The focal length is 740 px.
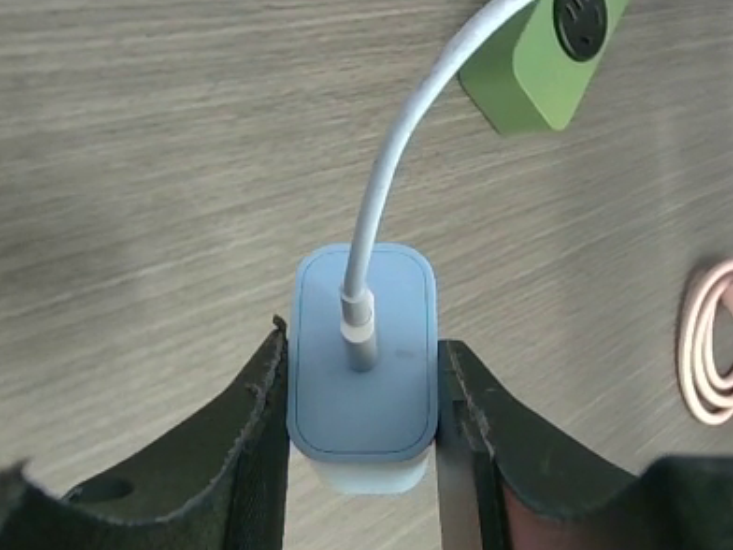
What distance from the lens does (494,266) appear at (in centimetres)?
32.4

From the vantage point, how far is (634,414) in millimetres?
412

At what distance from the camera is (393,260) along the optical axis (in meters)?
0.138

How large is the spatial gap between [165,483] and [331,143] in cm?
19.8

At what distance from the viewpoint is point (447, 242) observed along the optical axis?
0.304 m

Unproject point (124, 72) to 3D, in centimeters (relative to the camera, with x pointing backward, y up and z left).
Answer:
(-21.3, 5.9, 7.0)

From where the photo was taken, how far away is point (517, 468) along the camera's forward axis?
0.081 m

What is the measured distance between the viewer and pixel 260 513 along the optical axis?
91 mm

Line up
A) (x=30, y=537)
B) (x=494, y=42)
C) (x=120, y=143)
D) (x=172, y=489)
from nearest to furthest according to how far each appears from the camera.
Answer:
1. (x=30, y=537)
2. (x=172, y=489)
3. (x=120, y=143)
4. (x=494, y=42)

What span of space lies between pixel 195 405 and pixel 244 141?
86 millimetres

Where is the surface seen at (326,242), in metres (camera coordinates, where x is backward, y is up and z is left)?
(-0.264, 0.012, 0.014)

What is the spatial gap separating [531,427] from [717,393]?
434 mm

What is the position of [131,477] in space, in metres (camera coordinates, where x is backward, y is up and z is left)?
(-0.079, -0.022, 0.025)

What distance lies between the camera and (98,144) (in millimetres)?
210

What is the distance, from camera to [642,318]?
0.410 metres

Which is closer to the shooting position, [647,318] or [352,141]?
[352,141]

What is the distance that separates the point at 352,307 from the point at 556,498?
0.185 ft

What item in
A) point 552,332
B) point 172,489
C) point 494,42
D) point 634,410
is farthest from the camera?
point 634,410

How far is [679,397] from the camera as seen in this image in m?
0.445

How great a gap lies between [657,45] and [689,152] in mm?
70

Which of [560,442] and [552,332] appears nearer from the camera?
[560,442]

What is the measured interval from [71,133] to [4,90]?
0.020 meters
